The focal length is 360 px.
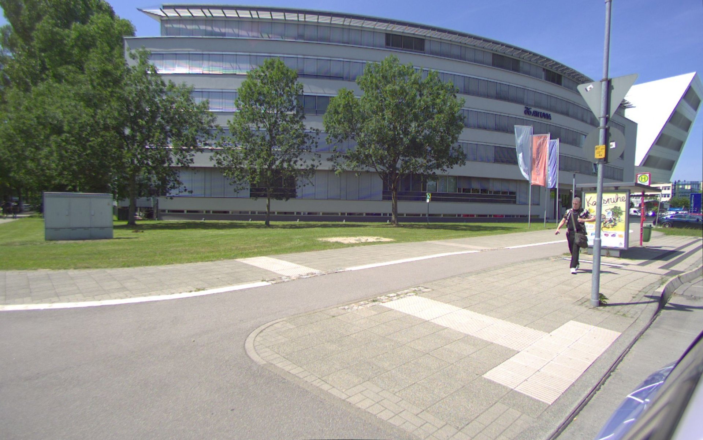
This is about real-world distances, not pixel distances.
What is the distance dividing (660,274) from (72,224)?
58.6 ft

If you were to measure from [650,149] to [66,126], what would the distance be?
275ft

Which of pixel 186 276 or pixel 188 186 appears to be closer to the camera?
pixel 186 276

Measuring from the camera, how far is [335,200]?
34.4 meters

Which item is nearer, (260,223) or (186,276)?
(186,276)

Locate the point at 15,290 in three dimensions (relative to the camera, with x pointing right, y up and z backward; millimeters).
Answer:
(-5396, -1172, -5929)

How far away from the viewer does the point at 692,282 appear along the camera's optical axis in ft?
28.5

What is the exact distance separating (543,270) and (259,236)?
976 centimetres

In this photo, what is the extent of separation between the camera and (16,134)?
101 ft

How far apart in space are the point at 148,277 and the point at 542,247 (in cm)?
1297

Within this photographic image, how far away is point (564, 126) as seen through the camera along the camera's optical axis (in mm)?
44212

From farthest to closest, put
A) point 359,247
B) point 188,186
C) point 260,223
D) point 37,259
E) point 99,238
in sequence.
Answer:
point 188,186
point 260,223
point 99,238
point 359,247
point 37,259

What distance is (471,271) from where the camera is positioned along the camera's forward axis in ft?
26.8

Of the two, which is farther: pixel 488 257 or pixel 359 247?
pixel 359 247

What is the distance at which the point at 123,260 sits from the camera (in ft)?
27.9

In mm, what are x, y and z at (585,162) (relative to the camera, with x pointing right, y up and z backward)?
(31214, 6724, -47611)

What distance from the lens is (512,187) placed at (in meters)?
40.6

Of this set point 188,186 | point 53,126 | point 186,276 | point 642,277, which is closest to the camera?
point 186,276

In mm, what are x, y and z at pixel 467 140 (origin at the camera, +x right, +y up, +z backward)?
(12262, 7367, -37028)

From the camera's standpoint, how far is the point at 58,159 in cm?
2071

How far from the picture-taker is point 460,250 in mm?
11746

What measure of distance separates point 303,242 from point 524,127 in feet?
68.3

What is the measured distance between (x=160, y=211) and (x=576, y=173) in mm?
48033
